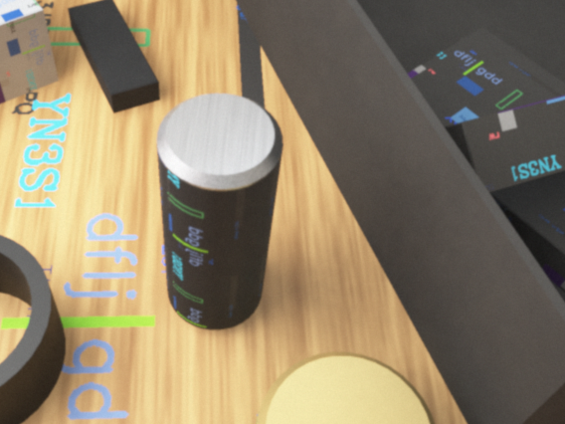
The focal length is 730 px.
The picture puts the can located at [217, 205] at a depth of 0.297 m.
Judging by eye, the point at [530, 361] is 0.308 m from the camera.
The box located at [559, 132] has a depth from the camera of 0.380 m.
Looking at the point at [250, 248] and the point at [457, 15], the one further back is the point at [457, 15].
The scene depth at the point at [44, 198] is 0.434 m.
The point at [449, 271] sits 0.353 m from the camera.
